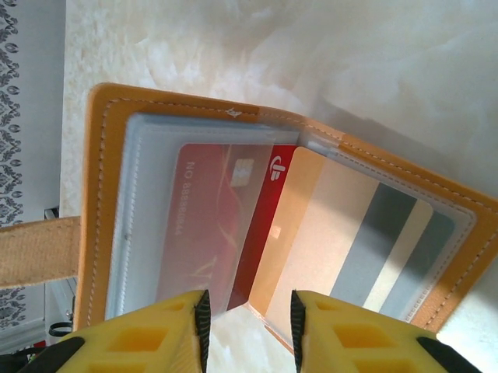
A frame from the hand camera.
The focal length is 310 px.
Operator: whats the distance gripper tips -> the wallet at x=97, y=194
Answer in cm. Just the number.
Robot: 5.5
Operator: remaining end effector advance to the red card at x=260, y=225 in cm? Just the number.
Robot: 4.8
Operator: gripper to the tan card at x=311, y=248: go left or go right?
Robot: right
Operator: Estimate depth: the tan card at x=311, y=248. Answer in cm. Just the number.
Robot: 13.1
